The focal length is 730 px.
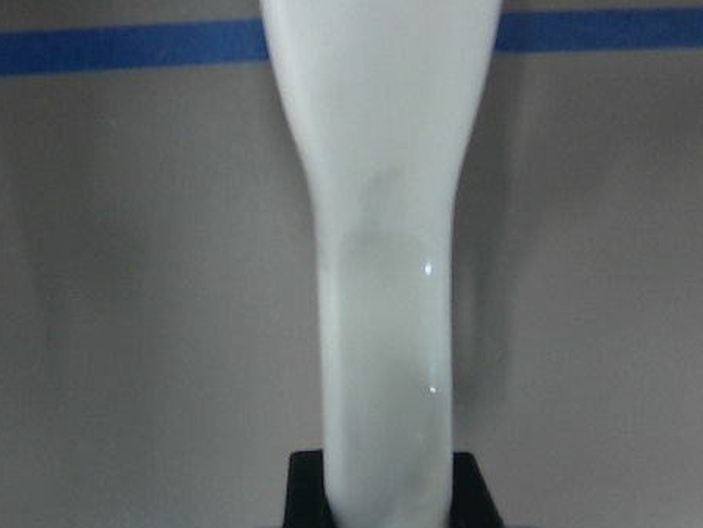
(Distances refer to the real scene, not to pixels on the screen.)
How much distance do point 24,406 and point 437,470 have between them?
0.142 m

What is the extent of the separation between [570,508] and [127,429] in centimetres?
15.5

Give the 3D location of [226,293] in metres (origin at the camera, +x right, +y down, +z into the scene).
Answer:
(-0.035, 0.008, 0.204)

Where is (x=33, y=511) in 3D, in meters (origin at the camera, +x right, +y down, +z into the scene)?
(-0.103, 0.080, 0.235)

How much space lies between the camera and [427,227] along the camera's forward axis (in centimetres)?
12.0

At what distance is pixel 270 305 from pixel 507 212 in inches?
2.80

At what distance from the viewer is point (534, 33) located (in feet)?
0.582

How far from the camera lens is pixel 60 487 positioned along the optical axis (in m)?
0.232

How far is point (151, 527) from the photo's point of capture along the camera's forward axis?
24.5cm

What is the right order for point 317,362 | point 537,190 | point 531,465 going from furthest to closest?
point 531,465 → point 317,362 → point 537,190

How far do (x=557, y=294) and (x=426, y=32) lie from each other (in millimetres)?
125

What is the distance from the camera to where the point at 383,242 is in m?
0.120

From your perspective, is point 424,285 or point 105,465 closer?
point 424,285

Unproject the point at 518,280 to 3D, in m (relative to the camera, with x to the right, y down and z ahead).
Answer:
(0.048, 0.005, 0.213)

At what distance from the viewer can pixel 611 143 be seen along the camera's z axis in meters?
0.195

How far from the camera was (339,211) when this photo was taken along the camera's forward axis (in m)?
0.119

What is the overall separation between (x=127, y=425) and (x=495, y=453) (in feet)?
0.391

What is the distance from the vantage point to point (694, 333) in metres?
0.231

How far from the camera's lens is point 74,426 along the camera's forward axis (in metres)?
0.220

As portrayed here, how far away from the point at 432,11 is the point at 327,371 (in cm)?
6.1

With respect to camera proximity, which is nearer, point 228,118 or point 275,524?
point 228,118

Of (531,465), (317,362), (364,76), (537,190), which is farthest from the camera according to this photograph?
(531,465)
